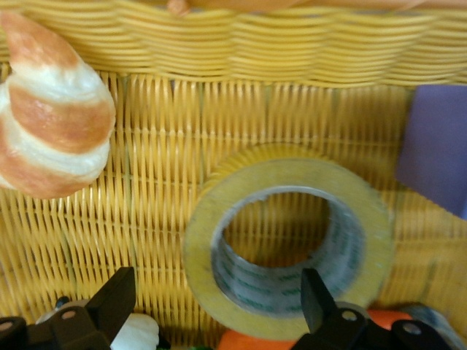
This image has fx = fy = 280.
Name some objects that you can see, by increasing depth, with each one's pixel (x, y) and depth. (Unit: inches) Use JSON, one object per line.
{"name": "croissant bread", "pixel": [58, 115], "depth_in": 5.0}
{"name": "purple block", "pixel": [433, 159], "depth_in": 6.0}
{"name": "yellow tape roll", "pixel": [353, 260], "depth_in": 6.3}
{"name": "yellow wicker basket", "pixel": [200, 88], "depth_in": 6.9}
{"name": "white plush toy", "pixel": [140, 331], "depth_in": 7.9}

